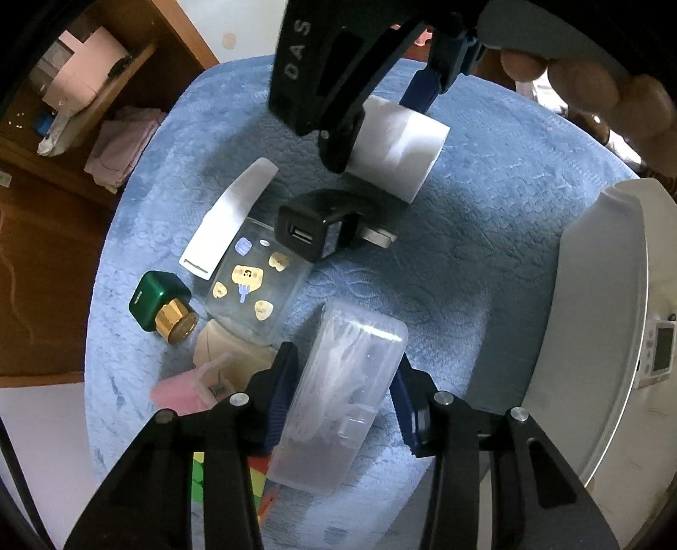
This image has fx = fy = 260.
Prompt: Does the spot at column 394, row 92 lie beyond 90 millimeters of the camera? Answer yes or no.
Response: yes

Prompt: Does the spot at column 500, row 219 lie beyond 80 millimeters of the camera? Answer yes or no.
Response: yes

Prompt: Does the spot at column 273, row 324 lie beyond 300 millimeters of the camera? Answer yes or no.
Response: no

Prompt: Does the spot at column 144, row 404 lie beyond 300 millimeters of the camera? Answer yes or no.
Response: no

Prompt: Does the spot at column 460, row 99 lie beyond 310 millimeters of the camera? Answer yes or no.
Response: no

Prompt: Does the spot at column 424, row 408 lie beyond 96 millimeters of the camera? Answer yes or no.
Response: no

